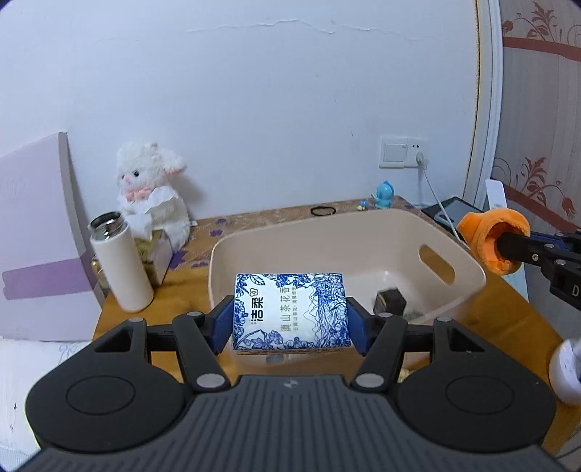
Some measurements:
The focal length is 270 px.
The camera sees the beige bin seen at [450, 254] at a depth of 31.4cm.
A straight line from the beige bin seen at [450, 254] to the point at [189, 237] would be 50.6cm long.
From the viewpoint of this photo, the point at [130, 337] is 8.2cm away.
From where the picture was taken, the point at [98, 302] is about 53.9cm away.
